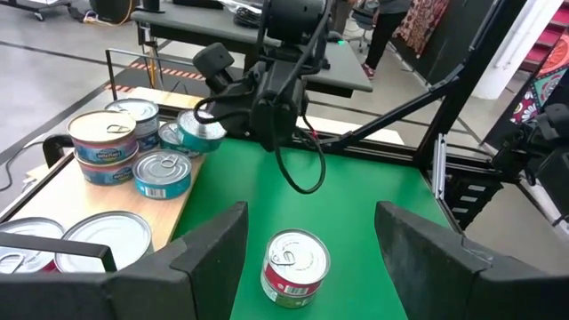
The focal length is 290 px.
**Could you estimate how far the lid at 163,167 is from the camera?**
Approximately 444 mm

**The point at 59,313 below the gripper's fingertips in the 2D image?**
Yep

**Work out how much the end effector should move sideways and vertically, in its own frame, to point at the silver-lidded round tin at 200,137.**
Left: 158 mm, down: 70 mm

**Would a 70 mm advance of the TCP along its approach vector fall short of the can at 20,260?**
Yep

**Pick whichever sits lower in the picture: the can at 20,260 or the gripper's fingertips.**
The can at 20,260

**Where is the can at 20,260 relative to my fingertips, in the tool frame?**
Left: 284 mm, down: 140 mm, forward: 144 mm

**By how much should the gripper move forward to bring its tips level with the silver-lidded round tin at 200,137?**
Approximately 375 mm

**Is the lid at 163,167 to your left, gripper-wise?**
Yep

